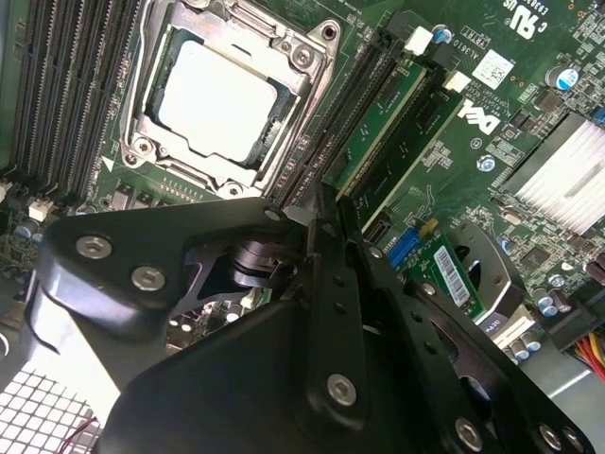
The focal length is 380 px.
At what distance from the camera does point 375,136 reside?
6.12 inches

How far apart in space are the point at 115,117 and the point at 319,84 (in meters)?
0.095

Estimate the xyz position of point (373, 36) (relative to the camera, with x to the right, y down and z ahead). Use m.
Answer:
(0.029, -0.076, 0.150)

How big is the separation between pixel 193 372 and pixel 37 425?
6.92 inches

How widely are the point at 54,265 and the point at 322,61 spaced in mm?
126

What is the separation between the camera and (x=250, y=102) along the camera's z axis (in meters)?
0.160

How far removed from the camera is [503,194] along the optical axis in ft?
0.603

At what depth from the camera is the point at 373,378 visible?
0.079 m

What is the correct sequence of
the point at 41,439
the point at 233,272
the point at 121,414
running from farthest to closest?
the point at 41,439 → the point at 233,272 → the point at 121,414

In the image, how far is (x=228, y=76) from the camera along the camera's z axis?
0.154 meters

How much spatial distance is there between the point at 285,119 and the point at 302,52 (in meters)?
0.029

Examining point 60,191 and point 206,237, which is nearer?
point 206,237

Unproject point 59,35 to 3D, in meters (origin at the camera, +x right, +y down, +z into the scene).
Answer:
(-0.100, -0.078, 0.153)

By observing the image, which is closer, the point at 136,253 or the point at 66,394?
the point at 136,253

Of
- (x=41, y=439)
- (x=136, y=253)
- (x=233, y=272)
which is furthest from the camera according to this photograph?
(x=41, y=439)

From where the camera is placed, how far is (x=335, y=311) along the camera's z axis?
8.4 centimetres

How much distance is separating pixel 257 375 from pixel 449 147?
145 mm

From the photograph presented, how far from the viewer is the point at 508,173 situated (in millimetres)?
178

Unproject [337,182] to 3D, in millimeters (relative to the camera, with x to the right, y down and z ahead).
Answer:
(17, -19, 172)

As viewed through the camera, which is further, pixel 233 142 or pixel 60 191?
pixel 60 191

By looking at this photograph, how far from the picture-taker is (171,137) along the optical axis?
16.9 centimetres

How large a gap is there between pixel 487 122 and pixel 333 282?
11.9cm

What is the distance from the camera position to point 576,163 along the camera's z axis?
158mm
